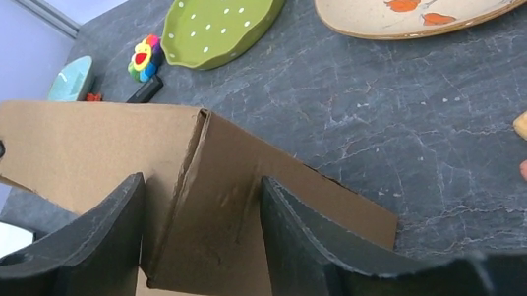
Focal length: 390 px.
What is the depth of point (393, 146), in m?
0.270
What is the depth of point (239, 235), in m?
0.143
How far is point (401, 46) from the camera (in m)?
0.300
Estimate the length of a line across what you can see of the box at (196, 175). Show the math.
True size ≈ 5.7 cm
Edges: (143, 269), (227, 121)
Size in pixels = sqrt((227 - 143)^2 + (269 - 121)^2) = 170 px
